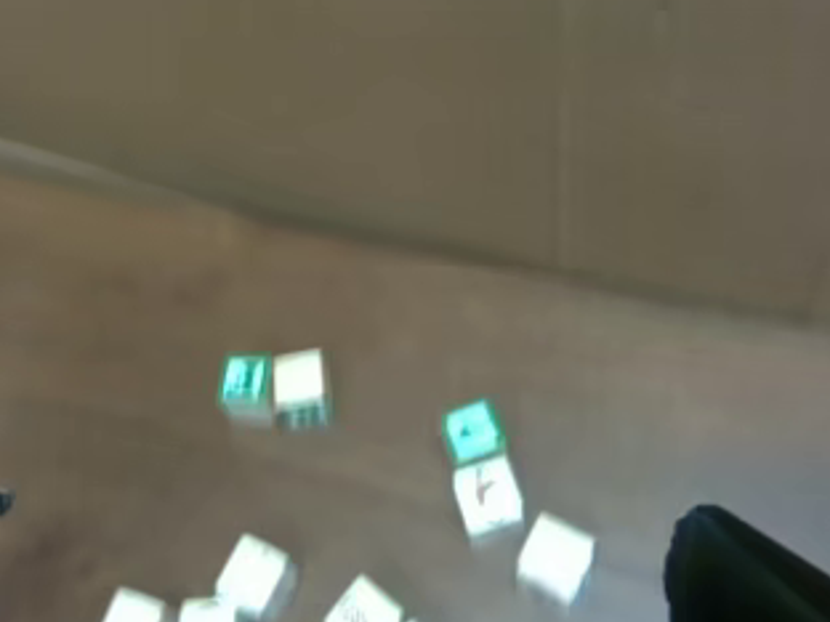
Measured from the camera, the whitish football cube at (365, 618) is 43.3 centimetres away.
To grasp the whitish bone cube at (259, 575), the gripper must open about 3.6 centimetres.
Seen from the camera, the whitish bone cube at (259, 575) lies at a depth of 45.7 centimetres.
Taking depth into account, the whitish football cube at (365, 618) and the whitish bone cube at (259, 575) are 6.2 centimetres apart.
